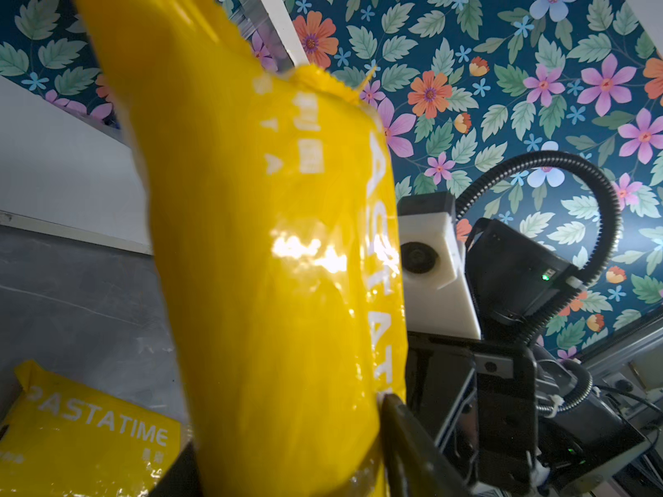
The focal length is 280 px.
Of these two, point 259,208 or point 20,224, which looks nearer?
point 259,208

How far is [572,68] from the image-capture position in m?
0.587

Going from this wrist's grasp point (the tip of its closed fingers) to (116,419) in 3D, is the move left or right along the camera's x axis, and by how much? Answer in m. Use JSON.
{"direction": "left", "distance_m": 0.195}

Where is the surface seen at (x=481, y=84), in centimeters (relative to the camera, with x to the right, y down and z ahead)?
(30.8, -31.8, 60.2)

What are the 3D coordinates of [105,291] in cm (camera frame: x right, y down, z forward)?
(-28.8, 5.1, 33.2)

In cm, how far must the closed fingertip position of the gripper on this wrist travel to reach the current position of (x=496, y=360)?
12.0

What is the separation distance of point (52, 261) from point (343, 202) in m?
0.395

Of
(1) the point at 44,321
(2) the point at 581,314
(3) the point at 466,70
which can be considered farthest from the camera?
(2) the point at 581,314

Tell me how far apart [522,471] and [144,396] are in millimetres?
356

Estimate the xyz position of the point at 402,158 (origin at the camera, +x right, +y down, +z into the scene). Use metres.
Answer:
(0.154, -0.189, 0.634)

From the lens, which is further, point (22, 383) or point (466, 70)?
point (466, 70)

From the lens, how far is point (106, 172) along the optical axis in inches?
14.10

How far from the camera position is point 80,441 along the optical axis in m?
0.215

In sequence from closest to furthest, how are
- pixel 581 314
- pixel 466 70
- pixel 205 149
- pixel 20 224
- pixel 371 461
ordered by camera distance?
1. pixel 205 149
2. pixel 371 461
3. pixel 20 224
4. pixel 466 70
5. pixel 581 314

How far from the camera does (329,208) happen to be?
0.211ft

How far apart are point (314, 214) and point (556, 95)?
755mm

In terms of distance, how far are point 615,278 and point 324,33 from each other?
79.5 cm

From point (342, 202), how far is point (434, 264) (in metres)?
0.096

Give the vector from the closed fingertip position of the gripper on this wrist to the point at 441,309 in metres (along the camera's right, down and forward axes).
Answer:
(0.070, -0.019, 0.070)

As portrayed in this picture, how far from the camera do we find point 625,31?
574 mm

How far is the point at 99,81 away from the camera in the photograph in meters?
0.495

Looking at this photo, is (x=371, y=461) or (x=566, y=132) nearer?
(x=371, y=461)

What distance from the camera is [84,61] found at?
451mm

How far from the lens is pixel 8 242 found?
0.267 m

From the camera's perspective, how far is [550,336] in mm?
664

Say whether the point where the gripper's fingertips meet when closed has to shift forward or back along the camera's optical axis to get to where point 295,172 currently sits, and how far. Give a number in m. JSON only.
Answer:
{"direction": "back", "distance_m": 0.035}

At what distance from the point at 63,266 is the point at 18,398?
15.2 centimetres
